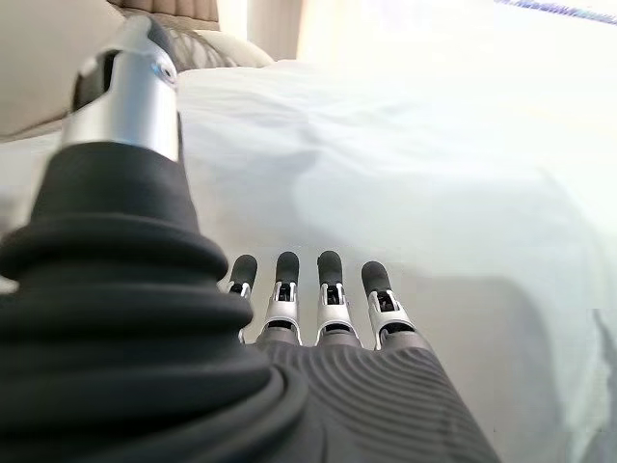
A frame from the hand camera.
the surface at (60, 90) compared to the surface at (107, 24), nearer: The surface at (60, 90).
